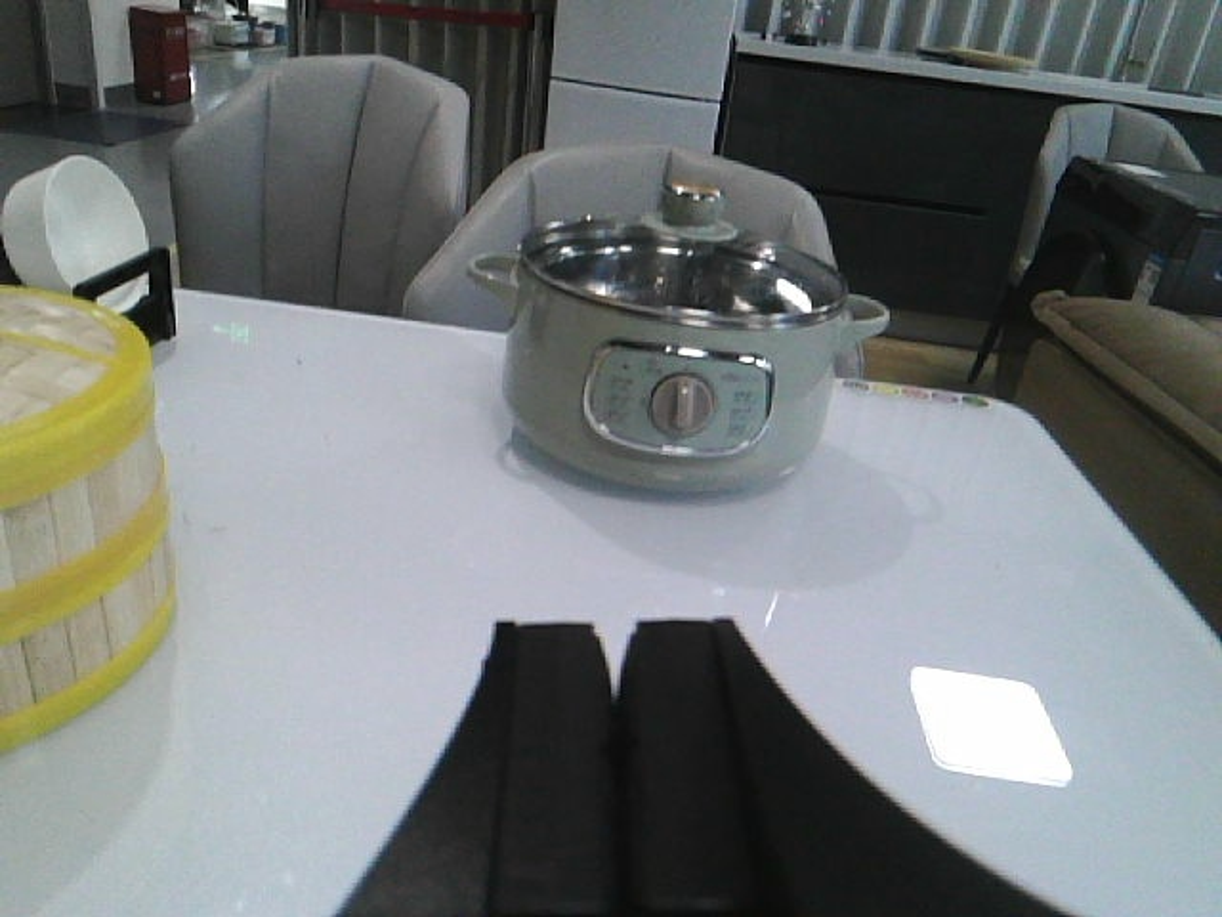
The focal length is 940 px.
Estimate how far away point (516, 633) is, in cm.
11.2
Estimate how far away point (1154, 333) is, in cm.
141.7
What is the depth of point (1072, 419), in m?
1.52
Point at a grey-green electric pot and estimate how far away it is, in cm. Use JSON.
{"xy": [669, 358], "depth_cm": 58.1}
